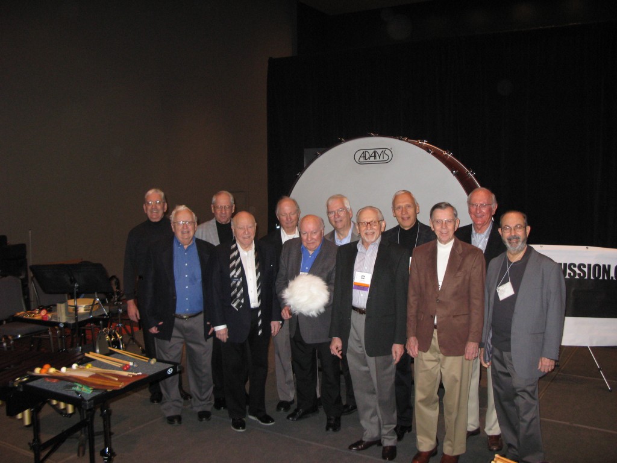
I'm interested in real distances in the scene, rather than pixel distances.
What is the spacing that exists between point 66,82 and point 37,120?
651 millimetres

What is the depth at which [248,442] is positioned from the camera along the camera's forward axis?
3.45 m

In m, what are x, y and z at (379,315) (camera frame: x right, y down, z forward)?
(0.42, 0.50, 3.07)

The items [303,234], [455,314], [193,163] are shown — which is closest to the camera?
[455,314]

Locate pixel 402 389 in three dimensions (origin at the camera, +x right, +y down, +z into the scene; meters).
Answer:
(0.64, 1.07, 3.51)

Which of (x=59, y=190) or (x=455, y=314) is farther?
(x=59, y=190)

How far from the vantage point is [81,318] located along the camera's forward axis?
13.9ft

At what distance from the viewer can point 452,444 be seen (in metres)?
2.98

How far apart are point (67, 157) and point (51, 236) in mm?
1017

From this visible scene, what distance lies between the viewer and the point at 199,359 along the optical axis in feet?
12.5

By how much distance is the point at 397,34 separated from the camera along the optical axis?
9.25 meters

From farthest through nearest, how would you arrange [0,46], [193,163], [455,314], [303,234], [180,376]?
1. [193,163]
2. [0,46]
3. [180,376]
4. [303,234]
5. [455,314]

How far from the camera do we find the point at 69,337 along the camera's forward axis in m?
6.14

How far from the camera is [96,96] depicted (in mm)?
6836

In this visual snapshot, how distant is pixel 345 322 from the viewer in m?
3.21

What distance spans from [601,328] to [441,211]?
8.70 feet

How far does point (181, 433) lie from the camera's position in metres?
3.60

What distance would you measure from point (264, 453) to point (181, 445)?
57 centimetres

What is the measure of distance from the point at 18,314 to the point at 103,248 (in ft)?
8.65

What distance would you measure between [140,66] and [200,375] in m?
5.28

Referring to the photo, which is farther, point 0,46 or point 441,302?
point 0,46

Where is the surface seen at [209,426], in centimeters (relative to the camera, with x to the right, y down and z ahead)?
(-71, 140, 371)

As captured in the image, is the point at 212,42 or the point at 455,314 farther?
the point at 212,42
